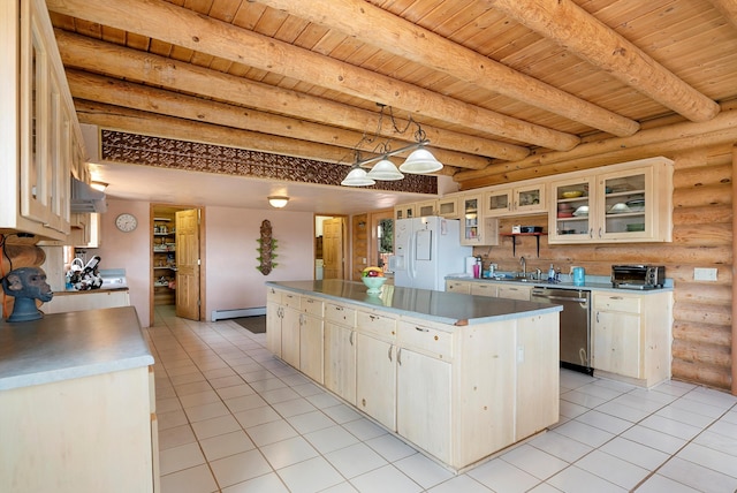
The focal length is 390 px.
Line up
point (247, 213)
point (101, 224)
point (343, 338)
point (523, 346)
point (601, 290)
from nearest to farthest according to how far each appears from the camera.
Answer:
point (523, 346)
point (343, 338)
point (601, 290)
point (101, 224)
point (247, 213)

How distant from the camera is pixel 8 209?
1.14m

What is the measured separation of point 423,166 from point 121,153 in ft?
9.15

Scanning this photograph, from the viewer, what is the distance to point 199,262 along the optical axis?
7.03m

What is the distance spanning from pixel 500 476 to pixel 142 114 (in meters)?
3.95

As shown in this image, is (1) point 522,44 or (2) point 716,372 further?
(2) point 716,372

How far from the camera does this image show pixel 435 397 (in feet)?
7.63

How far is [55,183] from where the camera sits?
1.81 metres

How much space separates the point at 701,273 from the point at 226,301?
6840 millimetres

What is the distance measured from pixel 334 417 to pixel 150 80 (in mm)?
2743

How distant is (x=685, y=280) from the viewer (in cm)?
388

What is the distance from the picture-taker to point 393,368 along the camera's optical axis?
2652 mm

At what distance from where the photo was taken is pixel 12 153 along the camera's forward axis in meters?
1.14

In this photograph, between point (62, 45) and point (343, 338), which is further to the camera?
point (343, 338)

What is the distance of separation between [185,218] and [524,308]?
21.4ft

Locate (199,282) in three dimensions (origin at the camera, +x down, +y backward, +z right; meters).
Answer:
(0.65, -7.05, -3.02)

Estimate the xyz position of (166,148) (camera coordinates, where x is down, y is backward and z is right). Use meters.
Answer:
(-0.96, -3.85, -1.98)

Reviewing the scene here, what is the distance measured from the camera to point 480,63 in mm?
2648

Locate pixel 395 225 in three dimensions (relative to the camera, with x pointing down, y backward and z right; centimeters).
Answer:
(-35, -654, 45)

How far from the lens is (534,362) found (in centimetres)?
262

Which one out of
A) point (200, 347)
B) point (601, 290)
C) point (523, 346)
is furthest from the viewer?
point (200, 347)

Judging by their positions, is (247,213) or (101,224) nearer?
(101,224)

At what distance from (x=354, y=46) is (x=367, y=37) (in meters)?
0.46
